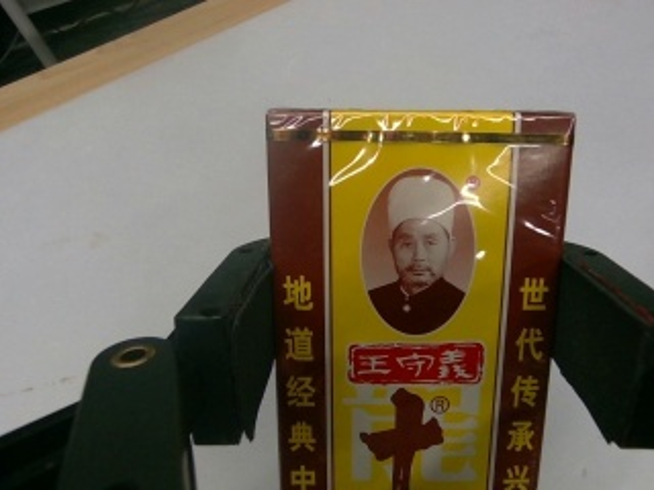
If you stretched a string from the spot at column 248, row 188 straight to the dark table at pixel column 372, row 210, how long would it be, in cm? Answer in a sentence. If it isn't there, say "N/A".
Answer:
N/A
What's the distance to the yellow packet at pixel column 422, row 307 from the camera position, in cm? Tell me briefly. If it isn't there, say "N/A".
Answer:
8.5 cm, roughly.
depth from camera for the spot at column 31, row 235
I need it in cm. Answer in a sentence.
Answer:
That's 23.1 cm.
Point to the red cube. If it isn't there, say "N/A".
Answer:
N/A
